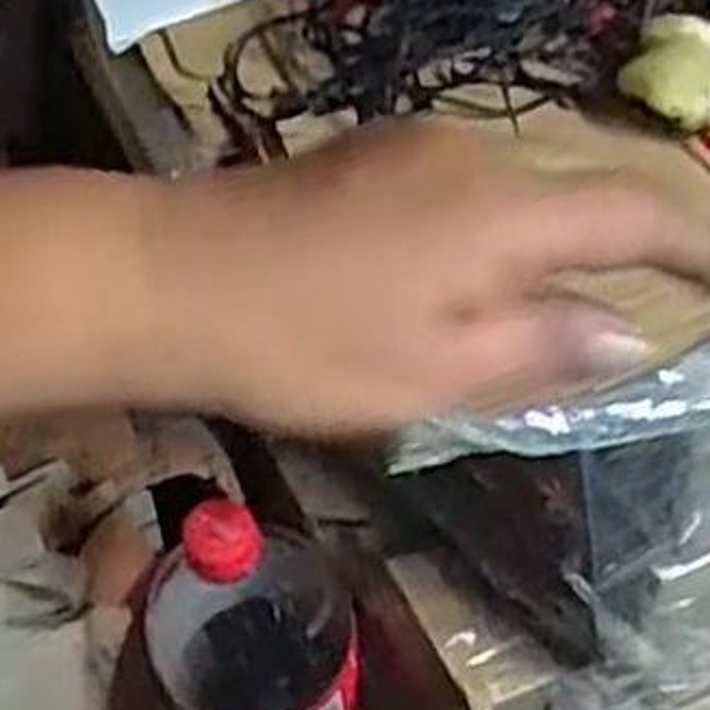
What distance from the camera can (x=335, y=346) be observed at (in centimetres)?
29.6

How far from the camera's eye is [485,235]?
0.301 meters

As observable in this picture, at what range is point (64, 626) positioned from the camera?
0.649 meters

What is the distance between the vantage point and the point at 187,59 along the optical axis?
482 mm

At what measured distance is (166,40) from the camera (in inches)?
19.21

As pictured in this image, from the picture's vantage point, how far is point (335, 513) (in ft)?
2.133

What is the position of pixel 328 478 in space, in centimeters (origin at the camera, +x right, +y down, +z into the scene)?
(-1.2, 5.6, 63.8)

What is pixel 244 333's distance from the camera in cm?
29.4

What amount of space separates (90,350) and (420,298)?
6.9cm

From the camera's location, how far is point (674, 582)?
0.542 metres

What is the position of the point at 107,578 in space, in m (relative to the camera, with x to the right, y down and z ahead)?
(-0.119, 0.107, 0.672)

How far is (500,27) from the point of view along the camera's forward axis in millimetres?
468

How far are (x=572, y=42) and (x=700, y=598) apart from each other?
0.727 ft

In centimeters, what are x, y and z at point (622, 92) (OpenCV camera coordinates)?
(8.5, -8.4, 46.0)
